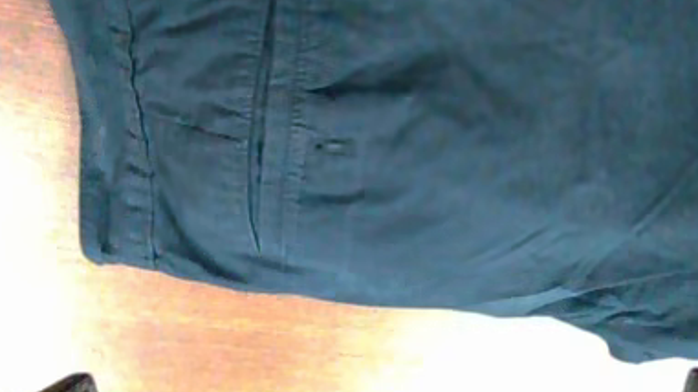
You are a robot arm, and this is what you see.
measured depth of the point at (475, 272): 307 mm.
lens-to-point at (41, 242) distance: 329 mm.
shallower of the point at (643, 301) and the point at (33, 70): The point at (33, 70).
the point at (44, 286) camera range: 341 mm.
